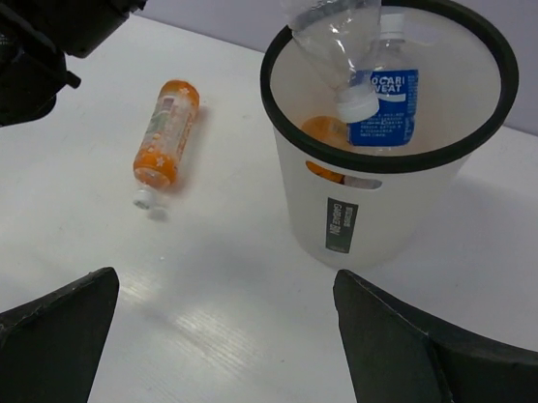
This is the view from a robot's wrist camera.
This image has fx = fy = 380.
**Horizontal direction for moving the blue label @ (390, 128) to the short orange bottle @ (160, 154)? (left/right)**
left

**Would carrying the short orange bottle @ (160, 154) to the blue label @ (390, 128) move it farther from the camera or closer to the camera?**
closer

**Is the short orange bottle @ (160, 154) narrower than a width of 3 centimetres? Answer yes or no.**
no

